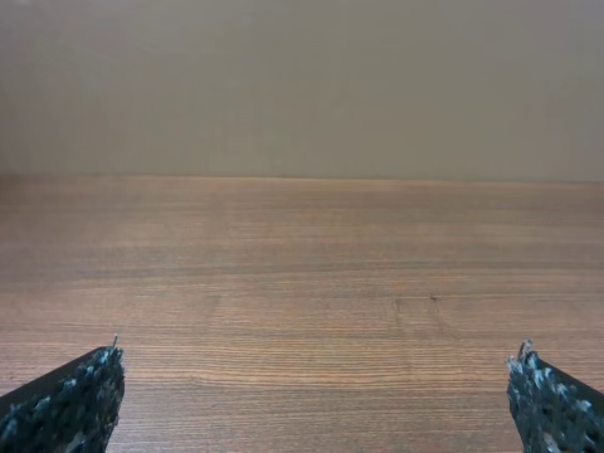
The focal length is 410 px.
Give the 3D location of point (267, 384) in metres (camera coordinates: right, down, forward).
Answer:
(-0.025, 0.115, 0.299)

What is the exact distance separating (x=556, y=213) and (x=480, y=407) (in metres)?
0.358

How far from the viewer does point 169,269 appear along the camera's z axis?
423 mm

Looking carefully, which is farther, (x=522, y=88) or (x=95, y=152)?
(x=95, y=152)

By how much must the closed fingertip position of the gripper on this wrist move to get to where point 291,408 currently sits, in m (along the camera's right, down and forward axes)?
(-0.011, 0.091, 0.186)

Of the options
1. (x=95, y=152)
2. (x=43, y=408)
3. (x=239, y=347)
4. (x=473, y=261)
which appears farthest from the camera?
(x=95, y=152)

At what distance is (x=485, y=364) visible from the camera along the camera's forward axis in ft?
1.018

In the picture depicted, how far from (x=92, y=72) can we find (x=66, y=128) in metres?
0.098

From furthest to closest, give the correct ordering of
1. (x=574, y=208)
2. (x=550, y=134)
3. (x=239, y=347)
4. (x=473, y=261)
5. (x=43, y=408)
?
1. (x=550, y=134)
2. (x=574, y=208)
3. (x=473, y=261)
4. (x=239, y=347)
5. (x=43, y=408)

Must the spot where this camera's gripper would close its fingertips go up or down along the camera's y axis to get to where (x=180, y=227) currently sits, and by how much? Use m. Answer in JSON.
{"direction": "up", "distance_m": 0.033}

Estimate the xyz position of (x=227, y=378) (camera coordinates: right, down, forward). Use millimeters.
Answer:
(-55, 112, 304)

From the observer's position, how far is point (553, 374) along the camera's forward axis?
0.078 metres

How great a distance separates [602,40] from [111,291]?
0.662 meters

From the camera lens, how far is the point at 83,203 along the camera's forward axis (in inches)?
21.84

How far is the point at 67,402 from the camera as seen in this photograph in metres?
0.076

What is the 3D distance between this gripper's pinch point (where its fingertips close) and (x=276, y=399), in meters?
0.212

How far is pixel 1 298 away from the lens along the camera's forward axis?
0.385 m

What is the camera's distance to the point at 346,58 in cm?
54.1

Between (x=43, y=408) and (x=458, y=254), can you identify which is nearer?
(x=43, y=408)

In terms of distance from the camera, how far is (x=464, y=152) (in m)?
0.597

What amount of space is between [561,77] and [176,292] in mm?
563

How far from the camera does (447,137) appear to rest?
23.14 inches

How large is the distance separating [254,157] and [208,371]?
375 millimetres

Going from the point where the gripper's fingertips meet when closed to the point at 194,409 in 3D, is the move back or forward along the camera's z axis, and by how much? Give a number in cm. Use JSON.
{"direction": "forward", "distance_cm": 18.7}

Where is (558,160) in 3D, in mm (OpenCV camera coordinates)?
(388, -100, 595)

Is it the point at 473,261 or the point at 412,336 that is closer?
the point at 412,336

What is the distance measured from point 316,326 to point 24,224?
39.0 cm
